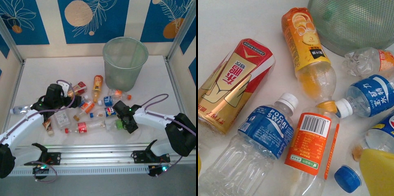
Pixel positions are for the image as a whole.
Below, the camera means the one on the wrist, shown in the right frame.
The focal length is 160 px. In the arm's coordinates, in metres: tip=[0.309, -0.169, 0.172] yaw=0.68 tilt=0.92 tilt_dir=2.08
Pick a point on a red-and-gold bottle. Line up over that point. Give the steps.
Red-and-gold bottle: at (232, 87)
Going straight down, the gripper lands at: (261, 166)
Offset right in the picture ≈ -0.041 m
Offset up in the picture ≈ 0.094 m
Picture right, in the arm's axes = (cos(yaw), sin(yaw)) = (cos(0.68), sin(0.68)) = (0.778, 0.629)
Picture up, in the arm's axes = (-sin(yaw), cos(yaw)) = (-0.629, 0.778)
Move = offset right · picture right + offset up · picture up = -0.041 · (0.778, 0.629) + 0.094 · (-0.629, 0.778) = (-0.091, 0.047) m
Goal = tip + move = (0.309, -0.169) + (-0.091, 0.047) = (0.218, -0.122) m
Length of the move = √((-0.091)² + 0.047²) = 0.102 m
Lined up before the move (within 0.02 m)? 0.102 ≥ 0.02, so no
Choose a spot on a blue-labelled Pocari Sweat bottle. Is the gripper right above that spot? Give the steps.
Blue-labelled Pocari Sweat bottle: at (265, 130)
Going straight down, the gripper lands at: (261, 166)
Offset right in the picture ≈ 0.003 m
Offset up in the picture ≈ 0.040 m
Picture right, in the arm's axes = (cos(yaw), sin(yaw)) = (cos(0.68), sin(0.68)) = (0.778, 0.629)
Picture up, in the arm's axes = (-sin(yaw), cos(yaw)) = (-0.629, 0.778)
Move = offset right · picture right + offset up · picture up = 0.003 · (0.778, 0.629) + 0.040 · (-0.629, 0.778) = (-0.023, 0.033) m
Goal = tip + move = (0.309, -0.169) + (-0.023, 0.033) = (0.286, -0.136) m
Length of the move = √((-0.023)² + 0.033²) = 0.040 m
Lined up (within 0.02 m)? 0.040 ≥ 0.02, so no
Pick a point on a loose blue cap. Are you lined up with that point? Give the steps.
Loose blue cap: at (347, 178)
Going straight down, the gripper lands at: (261, 166)
Offset right in the picture ≈ 0.115 m
Offset up in the picture ≈ -0.014 m
Picture right, in the arm's axes = (cos(yaw), sin(yaw)) = (cos(0.68), sin(0.68)) = (0.778, 0.629)
Picture up, in the arm's axes = (-sin(yaw), cos(yaw)) = (-0.629, 0.778)
Move = offset right · picture right + offset up · picture up = 0.115 · (0.778, 0.629) + (-0.014) · (-0.629, 0.778) = (0.098, 0.061) m
Goal = tip + move = (0.309, -0.169) + (0.098, 0.061) = (0.407, -0.108) m
Length of the move = √(0.098² + 0.061²) = 0.115 m
Lined up (within 0.02 m)? 0.115 ≥ 0.02, so no
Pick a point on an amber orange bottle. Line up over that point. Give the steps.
Amber orange bottle: at (308, 45)
Going straight down, the gripper lands at: (261, 166)
Offset right in the picture ≈ 0.070 m
Offset up in the picture ≈ 0.185 m
Picture right, in the arm's axes = (cos(yaw), sin(yaw)) = (cos(0.68), sin(0.68)) = (0.778, 0.629)
Picture up, in the arm's axes = (-sin(yaw), cos(yaw)) = (-0.629, 0.778)
Move = offset right · picture right + offset up · picture up = 0.070 · (0.778, 0.629) + 0.185 · (-0.629, 0.778) = (-0.062, 0.188) m
Goal = tip + move = (0.309, -0.169) + (-0.062, 0.188) = (0.247, 0.019) m
Length of the move = √((-0.062)² + 0.188²) = 0.198 m
Lined up before the move (within 0.02 m)? 0.198 ≥ 0.02, so no
